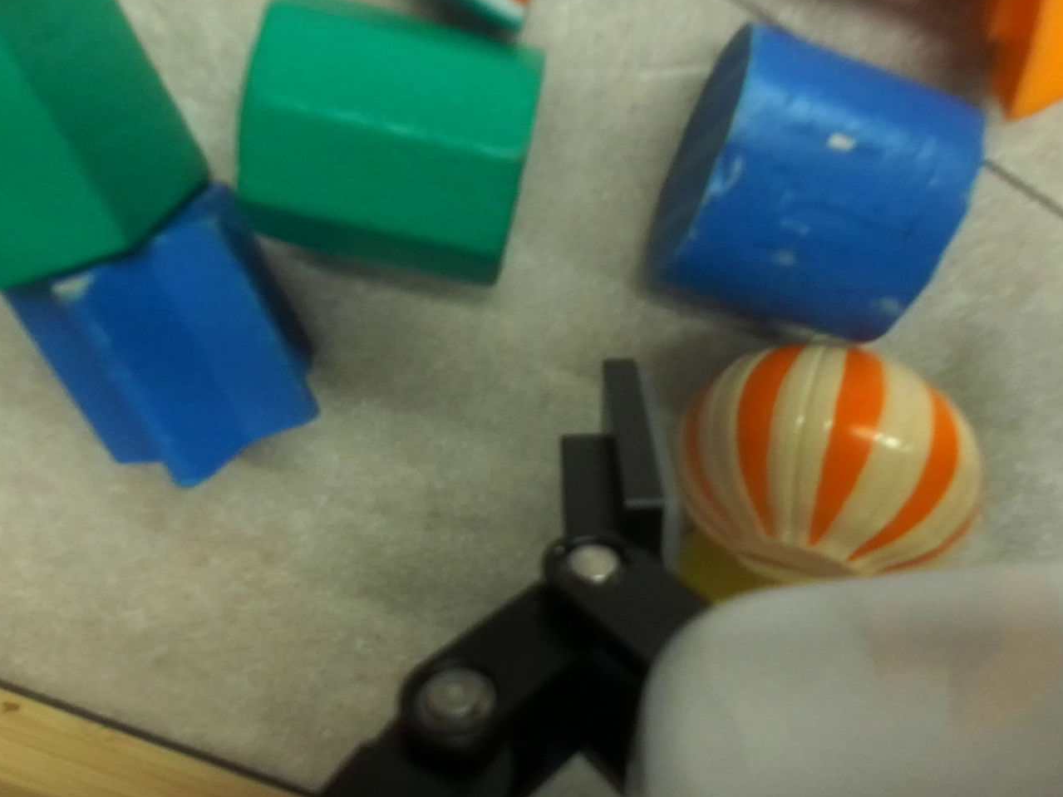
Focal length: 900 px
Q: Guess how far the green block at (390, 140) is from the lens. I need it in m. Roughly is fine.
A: about 0.13m
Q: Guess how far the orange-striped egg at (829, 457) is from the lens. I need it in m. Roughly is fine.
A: about 0.14m
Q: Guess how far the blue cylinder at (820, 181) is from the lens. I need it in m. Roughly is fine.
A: about 0.13m
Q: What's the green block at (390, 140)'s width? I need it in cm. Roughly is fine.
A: about 4cm
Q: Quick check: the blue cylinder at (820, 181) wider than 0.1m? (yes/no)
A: no
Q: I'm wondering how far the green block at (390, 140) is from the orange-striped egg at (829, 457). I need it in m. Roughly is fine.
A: about 0.08m
